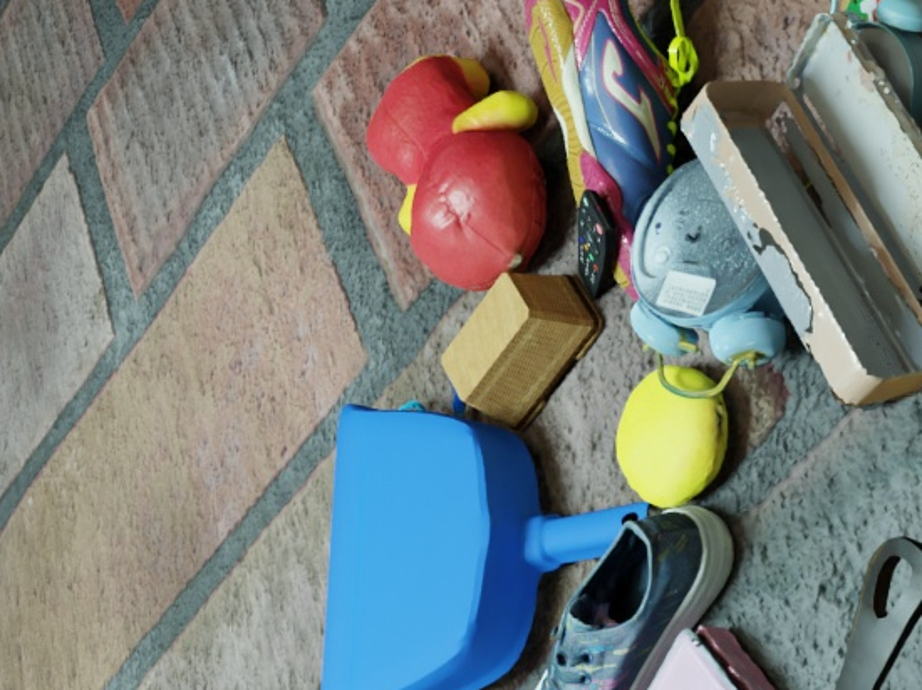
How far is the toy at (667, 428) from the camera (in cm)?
100.9
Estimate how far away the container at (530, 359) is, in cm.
111.6
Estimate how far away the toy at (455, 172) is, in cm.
117.6
